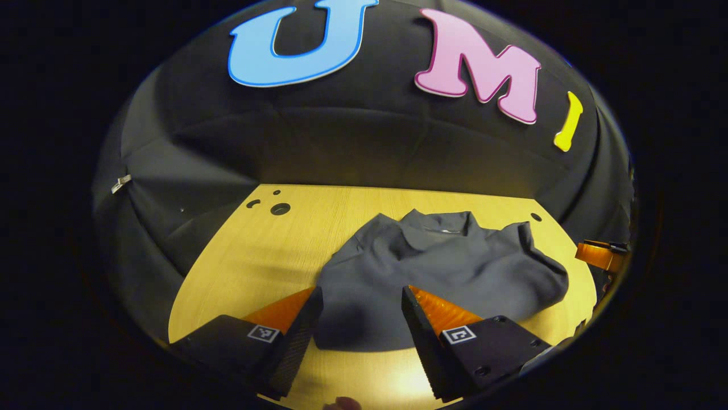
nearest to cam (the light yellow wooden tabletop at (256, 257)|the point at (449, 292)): the point at (449, 292)
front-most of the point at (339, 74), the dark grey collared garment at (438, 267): the point at (339, 74)
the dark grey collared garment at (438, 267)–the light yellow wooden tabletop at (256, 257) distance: 35.3 centimetres
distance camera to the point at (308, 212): 42.8 centimetres
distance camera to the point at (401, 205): 46.5 centimetres
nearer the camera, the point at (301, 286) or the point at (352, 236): the point at (301, 286)
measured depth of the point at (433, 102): 26.9 centimetres
